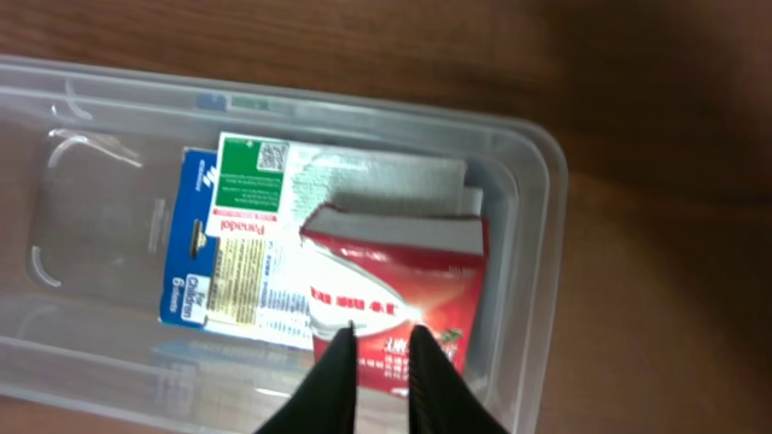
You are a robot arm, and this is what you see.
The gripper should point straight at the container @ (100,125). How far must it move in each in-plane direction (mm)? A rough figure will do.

left: 190 millimetres and up: 18 millimetres

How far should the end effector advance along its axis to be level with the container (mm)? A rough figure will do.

188 millimetres

